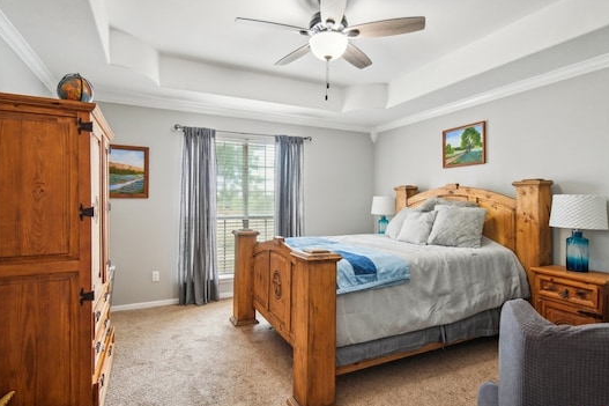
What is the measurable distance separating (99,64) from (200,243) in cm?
216

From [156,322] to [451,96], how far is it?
4.01 m

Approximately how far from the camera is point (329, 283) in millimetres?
1995

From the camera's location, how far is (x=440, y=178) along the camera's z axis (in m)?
4.19

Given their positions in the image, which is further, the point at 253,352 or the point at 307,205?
the point at 307,205

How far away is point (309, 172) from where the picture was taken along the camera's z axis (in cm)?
493

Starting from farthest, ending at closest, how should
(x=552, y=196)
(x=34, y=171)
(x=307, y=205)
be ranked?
(x=307, y=205) → (x=552, y=196) → (x=34, y=171)

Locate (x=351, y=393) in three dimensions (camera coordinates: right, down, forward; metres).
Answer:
(0.32, 1.26, 2.22)

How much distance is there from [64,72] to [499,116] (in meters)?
4.31

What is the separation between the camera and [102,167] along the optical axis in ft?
7.55

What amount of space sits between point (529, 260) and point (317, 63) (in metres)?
2.83

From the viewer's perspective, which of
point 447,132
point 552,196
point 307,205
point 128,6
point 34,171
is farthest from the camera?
point 307,205

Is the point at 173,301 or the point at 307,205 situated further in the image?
the point at 307,205

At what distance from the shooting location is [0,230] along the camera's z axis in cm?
168

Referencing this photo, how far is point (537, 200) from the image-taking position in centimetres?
296

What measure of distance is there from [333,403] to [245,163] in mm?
3231

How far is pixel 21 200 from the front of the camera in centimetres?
172

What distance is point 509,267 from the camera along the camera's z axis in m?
2.97

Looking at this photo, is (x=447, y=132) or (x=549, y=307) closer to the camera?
(x=549, y=307)

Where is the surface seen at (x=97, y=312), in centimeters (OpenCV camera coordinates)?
(-128, 68, 208)

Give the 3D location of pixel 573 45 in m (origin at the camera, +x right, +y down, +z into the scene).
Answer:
(2.05, -1.20, 2.48)

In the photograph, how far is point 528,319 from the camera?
3.59 ft

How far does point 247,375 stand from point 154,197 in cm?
246
